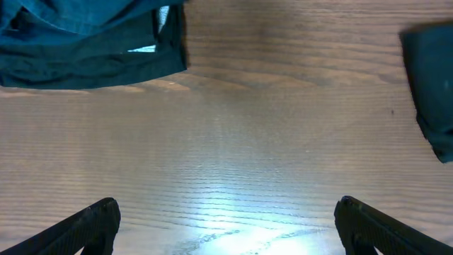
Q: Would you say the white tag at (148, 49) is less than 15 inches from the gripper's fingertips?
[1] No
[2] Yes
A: 2
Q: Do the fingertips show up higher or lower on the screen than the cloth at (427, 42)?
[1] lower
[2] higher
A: 1
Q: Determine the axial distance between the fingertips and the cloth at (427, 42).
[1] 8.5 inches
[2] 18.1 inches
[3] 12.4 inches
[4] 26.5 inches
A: 1
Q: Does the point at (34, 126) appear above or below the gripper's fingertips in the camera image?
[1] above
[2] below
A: 1
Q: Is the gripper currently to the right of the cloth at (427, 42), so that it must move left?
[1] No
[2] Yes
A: 1
